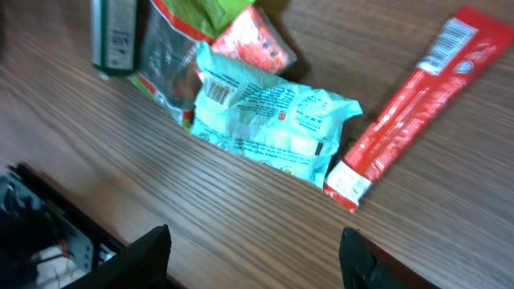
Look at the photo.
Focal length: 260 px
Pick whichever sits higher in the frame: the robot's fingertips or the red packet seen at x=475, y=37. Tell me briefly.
In the frame, the red packet seen at x=475, y=37 appears higher than the robot's fingertips.
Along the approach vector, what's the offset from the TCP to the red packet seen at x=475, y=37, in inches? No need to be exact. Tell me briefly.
About 4 inches along the axis.
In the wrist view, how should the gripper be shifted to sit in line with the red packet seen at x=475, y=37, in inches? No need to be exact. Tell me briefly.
Approximately 5 inches to the right and 3 inches up.
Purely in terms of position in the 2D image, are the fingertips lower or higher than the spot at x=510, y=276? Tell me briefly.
The fingertips are higher in the 2D image.
